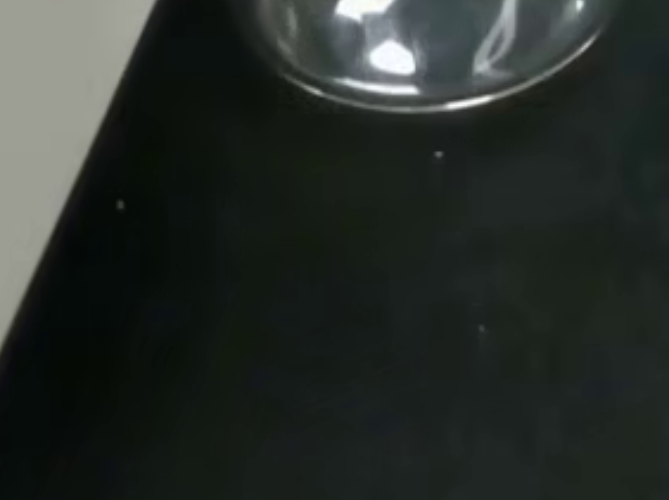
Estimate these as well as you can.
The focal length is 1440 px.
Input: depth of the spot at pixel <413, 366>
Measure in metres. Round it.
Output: 0.20 metres
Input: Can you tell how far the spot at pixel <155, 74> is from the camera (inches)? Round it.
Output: 9 inches
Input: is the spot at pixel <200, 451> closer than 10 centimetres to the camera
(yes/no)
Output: no
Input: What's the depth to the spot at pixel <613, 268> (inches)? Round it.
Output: 8 inches
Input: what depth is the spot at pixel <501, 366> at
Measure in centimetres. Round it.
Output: 19 centimetres
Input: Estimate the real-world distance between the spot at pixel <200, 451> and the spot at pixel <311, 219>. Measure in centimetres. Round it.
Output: 4 centimetres
